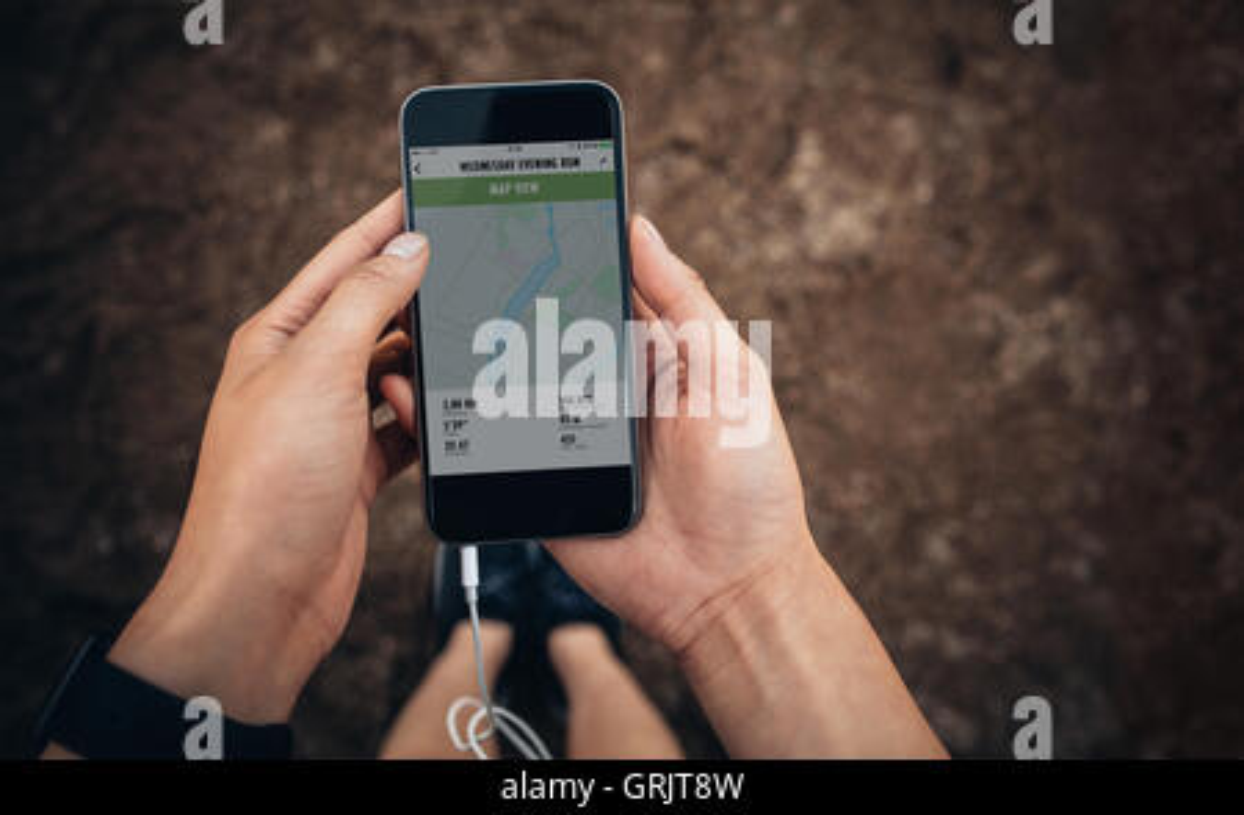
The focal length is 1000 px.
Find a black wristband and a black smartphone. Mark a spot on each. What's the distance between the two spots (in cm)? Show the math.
Black wristband: pixel (136, 716), depth ≈ 28.1 cm
Black smartphone: pixel (523, 310), depth ≈ 30.9 cm
Gap in the image plane ≈ 15.7 cm
Depth gap = 30.9 - 28.1 = 2.8 cm
Total distance = √(gap in the image plane² + depth gap²) = √(15.7² + 2.8²) = 15.9 cm
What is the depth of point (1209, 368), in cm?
43.0
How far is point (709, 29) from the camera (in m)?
0.429
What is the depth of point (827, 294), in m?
0.429
